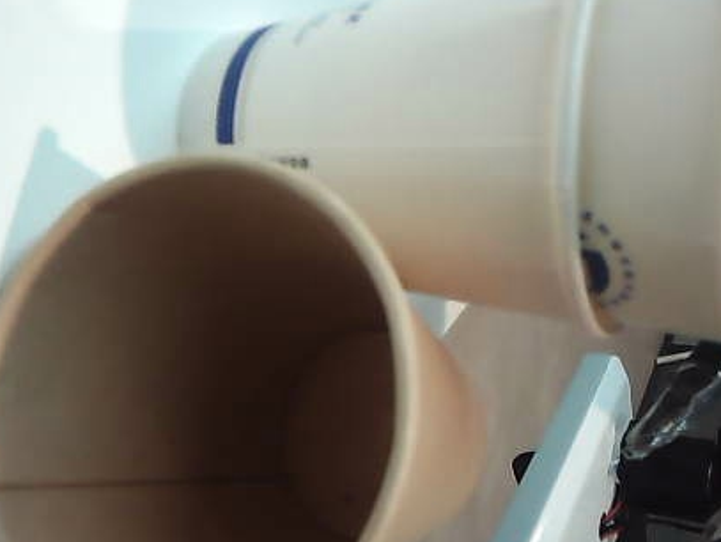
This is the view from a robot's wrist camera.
Operator: Along the viewing direction, how far away is the point at (126, 491)?
A) 8.5 cm
B) 44.4 cm
C) 25.6 cm
D) 14.8 cm
Robot: D)
Operator: Answer this for the image: the point at (254, 36) closer to the camera than the point at (75, 119)?
A) No
B) Yes
Robot: A)
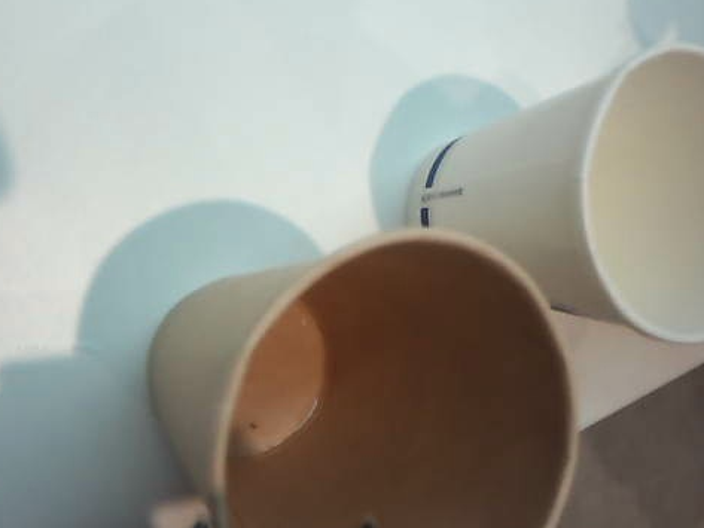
Operator: Along the viewing direction, how far away is the point at (677, 262)?
A) 9.4 cm
B) 19.3 cm
Robot: B)
Operator: Answer this for the image: the point at (442, 327) closer to the camera than the point at (622, 518)?
A) No
B) Yes
Robot: B)
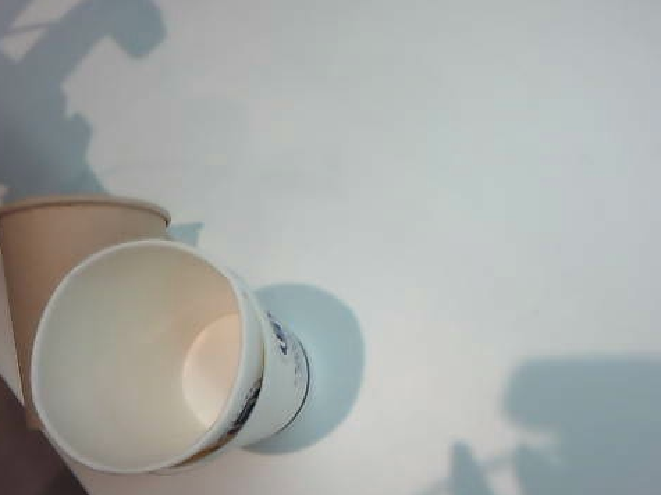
Operator: Along the viewing direction, how far away is the point at (95, 387)?
A) 45.8 cm
B) 22.5 cm
Robot: B)
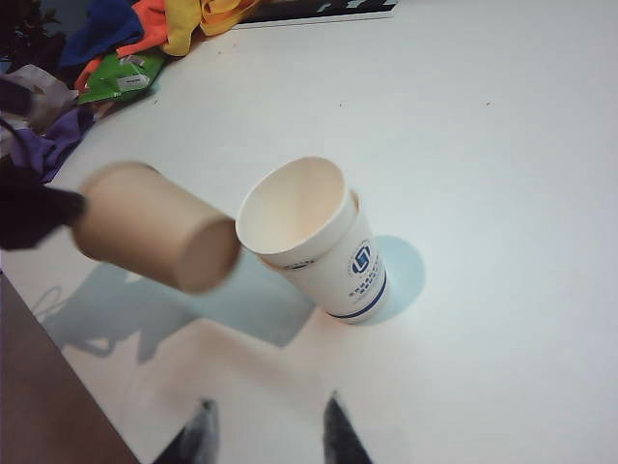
Operator: Along the viewing direction, how far away is the point at (11, 33)?
A) 351.9 cm
B) 170.3 cm
C) 39.9 cm
D) 82.4 cm
Robot: D)
